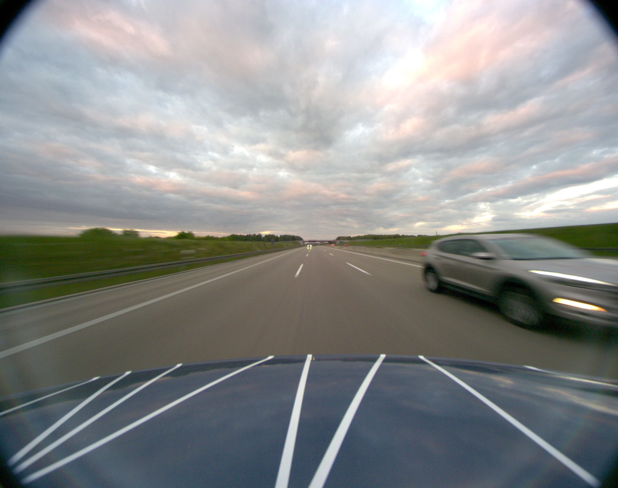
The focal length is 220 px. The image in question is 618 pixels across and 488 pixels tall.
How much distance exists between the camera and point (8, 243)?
9.79 metres

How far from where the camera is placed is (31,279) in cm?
901

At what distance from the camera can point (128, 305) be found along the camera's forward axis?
6.51 meters

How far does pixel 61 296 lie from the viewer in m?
7.67

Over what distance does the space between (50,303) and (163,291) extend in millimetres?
2967

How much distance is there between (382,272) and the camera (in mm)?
11535

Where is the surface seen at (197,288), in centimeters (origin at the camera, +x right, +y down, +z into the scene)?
(-458, 171, 879)

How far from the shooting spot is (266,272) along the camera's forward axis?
531 inches

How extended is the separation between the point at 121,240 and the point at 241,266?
26.5 feet

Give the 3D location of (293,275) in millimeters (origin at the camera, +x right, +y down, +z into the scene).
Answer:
(-878, 1553, 11722)

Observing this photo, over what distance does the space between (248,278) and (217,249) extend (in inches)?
691

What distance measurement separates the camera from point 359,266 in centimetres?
1491

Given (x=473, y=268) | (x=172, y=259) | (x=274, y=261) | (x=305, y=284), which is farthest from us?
(x=274, y=261)

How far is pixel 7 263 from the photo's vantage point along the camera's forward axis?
9.01 meters

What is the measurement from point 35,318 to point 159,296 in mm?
2679

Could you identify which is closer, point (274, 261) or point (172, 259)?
point (172, 259)

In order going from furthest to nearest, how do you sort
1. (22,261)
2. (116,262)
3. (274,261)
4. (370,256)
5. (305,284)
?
1. (370,256)
2. (274,261)
3. (116,262)
4. (22,261)
5. (305,284)

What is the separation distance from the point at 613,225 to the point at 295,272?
118ft

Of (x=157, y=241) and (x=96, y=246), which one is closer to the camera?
(x=96, y=246)

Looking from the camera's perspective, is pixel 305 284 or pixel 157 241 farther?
pixel 157 241

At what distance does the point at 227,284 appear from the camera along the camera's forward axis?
9625mm

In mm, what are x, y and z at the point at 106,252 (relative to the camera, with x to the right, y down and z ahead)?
(-12144, 382, 12938)

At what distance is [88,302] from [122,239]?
34.6 ft
